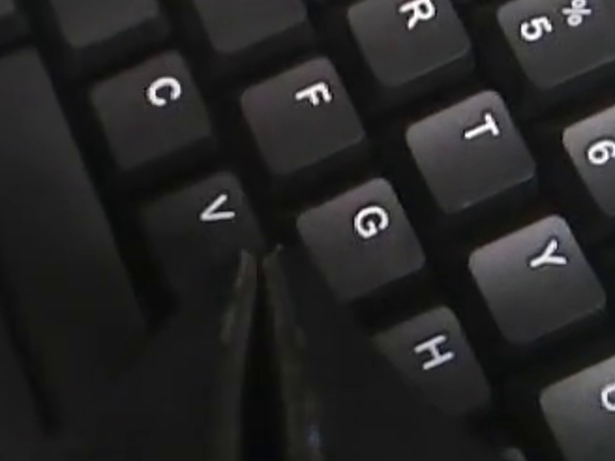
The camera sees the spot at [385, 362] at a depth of 9.0 cm.
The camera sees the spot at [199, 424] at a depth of 7.6 cm.
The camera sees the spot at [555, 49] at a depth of 13.2 cm.
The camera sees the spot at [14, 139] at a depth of 13.2 cm.
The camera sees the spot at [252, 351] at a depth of 9.6 cm.
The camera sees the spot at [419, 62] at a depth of 13.2 cm.
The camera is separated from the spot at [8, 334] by 13.2 cm.
